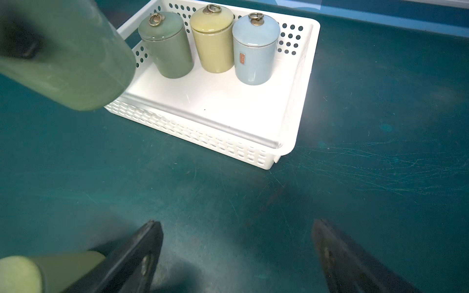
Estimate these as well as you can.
Q1. Based on the photo, which is closer to the gripper's fingertips: the white perforated basket at pixel <195, 134> or the green canister at pixel <166, 45>?
A. the green canister B. the white perforated basket
A1. B

Q2. Horizontal direction for moving the blue canister at pixel <255, 50> to the green canister at pixel <166, 45>? (left/right)
A. right B. left
A2. B

Q3. In this photo, which way must the blue canister at pixel <255, 50> travel vertically to reach the white perforated basket at pixel <195, 134>: up or down?
A. up B. down
A3. B

Q4. are my fingertips right of the olive-yellow canister at pixel <213, 40>?
A. No B. Yes
A4. B

